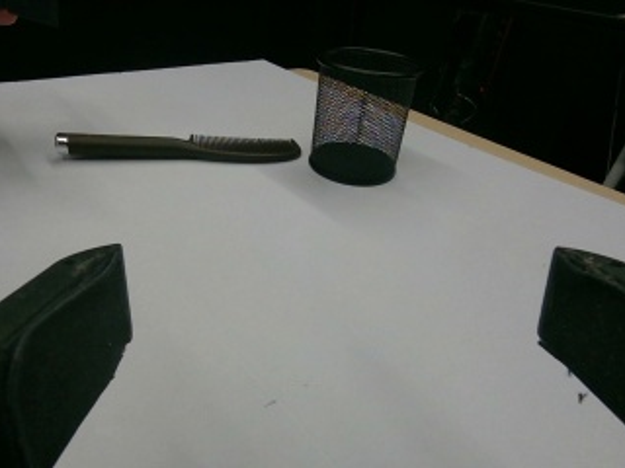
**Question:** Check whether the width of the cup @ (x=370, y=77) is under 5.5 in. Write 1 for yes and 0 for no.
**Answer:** 1

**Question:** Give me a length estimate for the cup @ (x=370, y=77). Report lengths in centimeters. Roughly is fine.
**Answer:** close to 12 cm

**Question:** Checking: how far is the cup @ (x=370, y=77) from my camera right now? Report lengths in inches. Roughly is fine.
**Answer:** Maybe 13 in.

